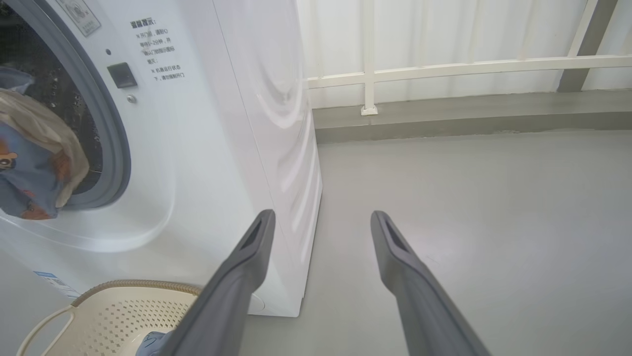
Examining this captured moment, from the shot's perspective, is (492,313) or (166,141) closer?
(166,141)

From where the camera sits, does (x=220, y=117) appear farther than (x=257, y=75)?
No

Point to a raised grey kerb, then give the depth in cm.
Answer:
[469,118], 89.2 cm

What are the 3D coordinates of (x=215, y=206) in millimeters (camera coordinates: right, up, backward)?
(-117, -32, -288)

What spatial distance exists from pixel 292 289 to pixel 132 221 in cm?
26.8

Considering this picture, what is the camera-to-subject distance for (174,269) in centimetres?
39.1

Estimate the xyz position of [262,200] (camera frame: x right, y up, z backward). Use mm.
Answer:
(-64, -26, -304)

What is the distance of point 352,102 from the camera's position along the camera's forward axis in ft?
3.571

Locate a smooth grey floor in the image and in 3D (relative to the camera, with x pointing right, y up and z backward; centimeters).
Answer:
(493, 198), at (47.6, -5.0, -64.1)

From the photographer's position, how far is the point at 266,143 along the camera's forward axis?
317 mm

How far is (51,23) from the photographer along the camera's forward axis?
0.652 ft

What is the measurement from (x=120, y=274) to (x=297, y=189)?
13.87 inches

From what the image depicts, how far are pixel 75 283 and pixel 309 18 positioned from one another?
1.020 meters

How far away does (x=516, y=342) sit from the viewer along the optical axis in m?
0.378

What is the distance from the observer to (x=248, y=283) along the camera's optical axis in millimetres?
76

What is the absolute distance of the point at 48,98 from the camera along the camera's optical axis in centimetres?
27.1

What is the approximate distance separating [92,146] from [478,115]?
1089mm

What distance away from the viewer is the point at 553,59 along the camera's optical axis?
83.1 cm

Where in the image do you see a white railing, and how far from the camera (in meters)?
(444,66), 0.889 meters

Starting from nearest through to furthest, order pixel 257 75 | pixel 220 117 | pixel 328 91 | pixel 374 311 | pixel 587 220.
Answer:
pixel 220 117
pixel 257 75
pixel 374 311
pixel 587 220
pixel 328 91
